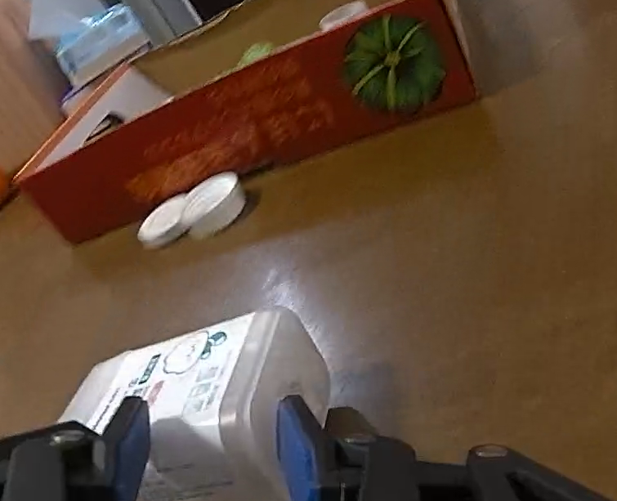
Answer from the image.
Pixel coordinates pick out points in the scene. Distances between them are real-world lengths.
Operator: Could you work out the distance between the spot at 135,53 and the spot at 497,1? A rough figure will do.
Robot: about 42cm
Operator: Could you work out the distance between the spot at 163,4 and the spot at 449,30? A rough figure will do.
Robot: about 449cm
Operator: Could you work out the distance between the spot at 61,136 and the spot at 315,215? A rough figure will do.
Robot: about 27cm
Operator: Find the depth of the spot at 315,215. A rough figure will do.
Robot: about 32cm
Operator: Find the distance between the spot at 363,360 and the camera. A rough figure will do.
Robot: about 22cm
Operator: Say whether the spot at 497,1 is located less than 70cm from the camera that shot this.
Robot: yes
